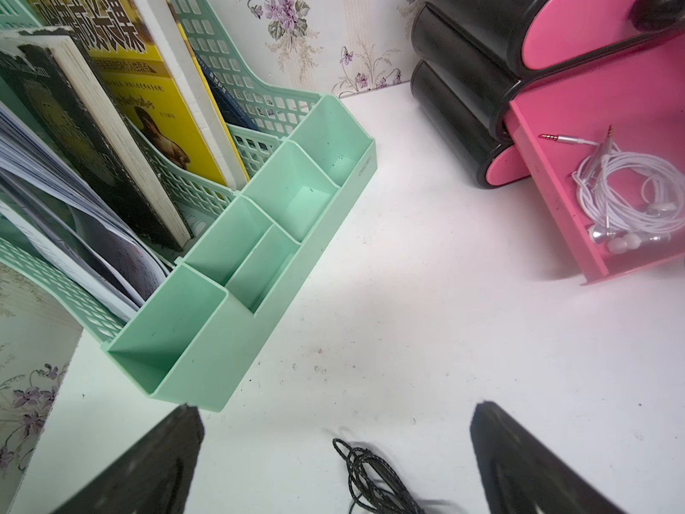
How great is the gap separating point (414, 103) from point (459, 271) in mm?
279

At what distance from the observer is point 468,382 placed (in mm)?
242

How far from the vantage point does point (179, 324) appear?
10.38 inches

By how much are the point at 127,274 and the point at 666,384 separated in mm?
437

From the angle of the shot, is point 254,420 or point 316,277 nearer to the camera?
point 254,420

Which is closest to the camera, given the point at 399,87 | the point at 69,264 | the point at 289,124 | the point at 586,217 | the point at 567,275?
the point at 69,264

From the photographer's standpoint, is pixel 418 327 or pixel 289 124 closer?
pixel 418 327

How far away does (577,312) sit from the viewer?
0.835 ft

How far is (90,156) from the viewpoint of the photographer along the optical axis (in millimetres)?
295

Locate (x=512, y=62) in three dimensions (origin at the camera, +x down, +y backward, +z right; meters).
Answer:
(-0.142, -0.226, 0.132)

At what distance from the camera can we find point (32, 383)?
11.48 inches

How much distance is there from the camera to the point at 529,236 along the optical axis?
29.9 cm

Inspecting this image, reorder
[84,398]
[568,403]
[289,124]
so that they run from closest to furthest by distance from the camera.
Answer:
[568,403], [84,398], [289,124]

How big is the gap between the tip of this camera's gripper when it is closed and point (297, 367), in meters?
0.189

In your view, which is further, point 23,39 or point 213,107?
point 213,107

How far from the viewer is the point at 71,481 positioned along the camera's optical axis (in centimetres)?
25.8

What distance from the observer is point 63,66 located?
0.216 meters

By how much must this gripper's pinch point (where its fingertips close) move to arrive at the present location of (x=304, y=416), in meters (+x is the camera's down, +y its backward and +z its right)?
(0.080, -0.155, -0.031)

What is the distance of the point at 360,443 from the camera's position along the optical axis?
23.4cm

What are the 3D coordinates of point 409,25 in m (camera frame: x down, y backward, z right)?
(-0.339, -0.450, 0.104)

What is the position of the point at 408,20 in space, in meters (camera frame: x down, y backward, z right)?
(-0.343, -0.445, 0.101)

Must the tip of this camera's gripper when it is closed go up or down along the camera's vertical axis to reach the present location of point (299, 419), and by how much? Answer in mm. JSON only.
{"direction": "down", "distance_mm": 82}

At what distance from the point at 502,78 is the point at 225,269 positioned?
0.991 feet

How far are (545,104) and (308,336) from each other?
30.0cm

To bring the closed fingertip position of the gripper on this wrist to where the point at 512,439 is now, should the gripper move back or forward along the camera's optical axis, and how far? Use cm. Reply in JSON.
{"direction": "back", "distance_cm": 1.9}

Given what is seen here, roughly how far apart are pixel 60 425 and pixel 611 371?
501mm

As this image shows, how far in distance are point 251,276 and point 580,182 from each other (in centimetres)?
29.9
